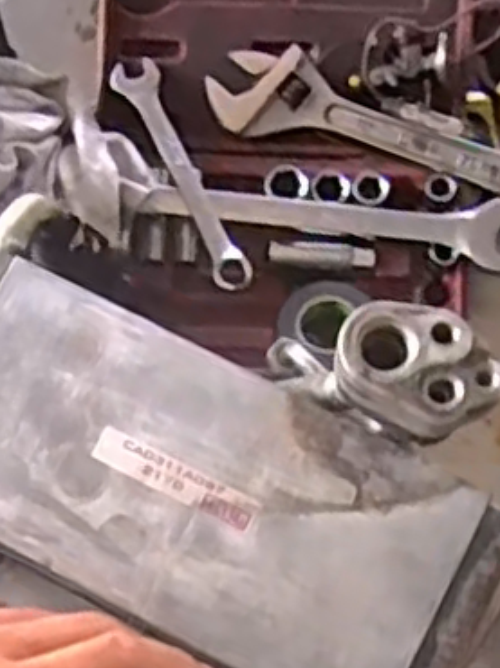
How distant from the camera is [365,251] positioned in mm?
649

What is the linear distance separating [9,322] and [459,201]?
37.0cm

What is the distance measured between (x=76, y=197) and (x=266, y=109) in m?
0.143

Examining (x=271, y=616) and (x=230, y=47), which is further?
(x=230, y=47)

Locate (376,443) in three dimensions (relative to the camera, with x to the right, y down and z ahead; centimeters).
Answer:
(4.7, 4.1, 38.4)

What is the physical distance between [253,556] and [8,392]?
0.112 meters

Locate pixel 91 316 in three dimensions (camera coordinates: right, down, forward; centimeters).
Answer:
(-6.1, -0.6, 39.6)

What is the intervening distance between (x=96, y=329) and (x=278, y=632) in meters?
0.132

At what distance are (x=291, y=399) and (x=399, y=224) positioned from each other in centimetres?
29.0

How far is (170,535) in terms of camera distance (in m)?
0.372

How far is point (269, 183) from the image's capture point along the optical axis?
2.168 feet

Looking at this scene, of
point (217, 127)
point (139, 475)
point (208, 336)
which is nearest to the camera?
point (139, 475)

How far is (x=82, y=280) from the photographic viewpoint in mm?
471

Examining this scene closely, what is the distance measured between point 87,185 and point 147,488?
0.282 meters

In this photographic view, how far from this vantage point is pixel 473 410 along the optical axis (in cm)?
33.6

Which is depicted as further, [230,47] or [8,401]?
[230,47]

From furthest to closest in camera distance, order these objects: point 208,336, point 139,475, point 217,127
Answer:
point 217,127, point 208,336, point 139,475

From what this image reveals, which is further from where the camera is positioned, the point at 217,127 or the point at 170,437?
the point at 217,127

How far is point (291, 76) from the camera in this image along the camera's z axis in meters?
0.677

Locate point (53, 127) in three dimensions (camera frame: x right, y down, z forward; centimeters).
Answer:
(-11.9, -12.3, 63.6)

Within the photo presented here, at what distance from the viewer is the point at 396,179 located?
2.183 feet

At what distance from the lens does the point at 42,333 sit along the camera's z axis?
1.293 ft

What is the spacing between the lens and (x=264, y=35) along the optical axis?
699 mm
